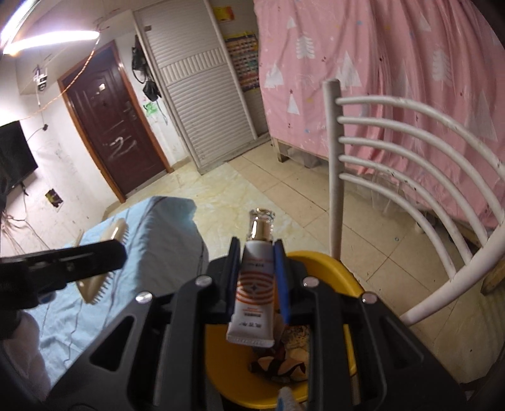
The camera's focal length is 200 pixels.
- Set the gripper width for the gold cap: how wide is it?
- About 1.5 centimetres across.
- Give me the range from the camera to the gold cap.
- Depth: 12.4 centimetres.
